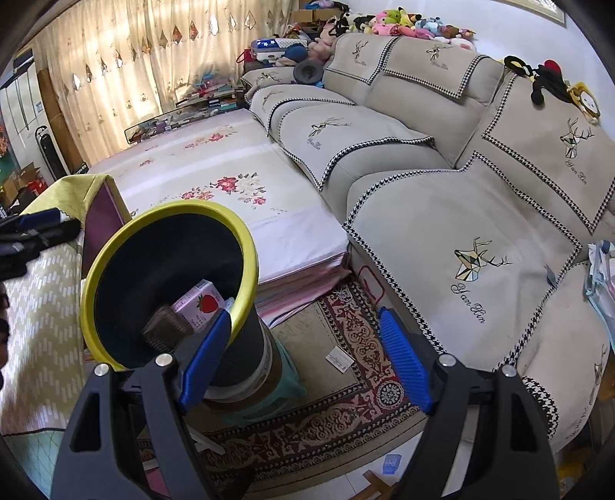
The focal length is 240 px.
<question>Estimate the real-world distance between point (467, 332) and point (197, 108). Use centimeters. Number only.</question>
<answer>260.9</answer>
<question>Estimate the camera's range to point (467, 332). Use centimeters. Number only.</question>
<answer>38.9</answer>
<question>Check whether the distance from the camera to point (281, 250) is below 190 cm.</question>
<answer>Yes.</answer>
